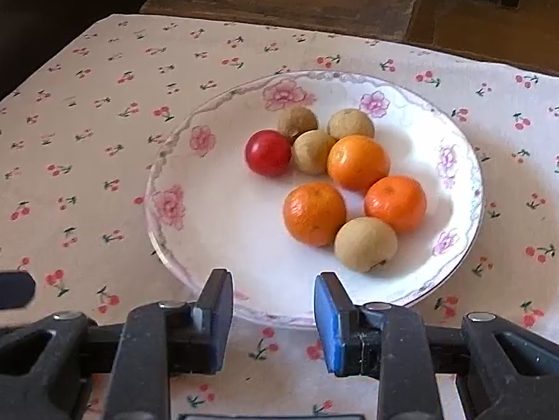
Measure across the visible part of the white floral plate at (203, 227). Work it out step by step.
Actual span ≈ 18.3 cm
Opposite edges: (147, 228), (476, 157)
Span in the image = sqrt((476 - 147)^2 + (228 - 157)^2) = 337 px
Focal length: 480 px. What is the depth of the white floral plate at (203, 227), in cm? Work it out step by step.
Depth = focal length * actual span / span in the image = 480 * 18.3 / 337 = 26.1 cm
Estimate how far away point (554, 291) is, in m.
0.222
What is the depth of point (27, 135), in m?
0.349
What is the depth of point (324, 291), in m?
0.123
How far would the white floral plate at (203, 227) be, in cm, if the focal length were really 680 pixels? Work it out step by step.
Depth = focal length * actual span / span in the image = 680 * 18.3 / 337 = 36.9 cm
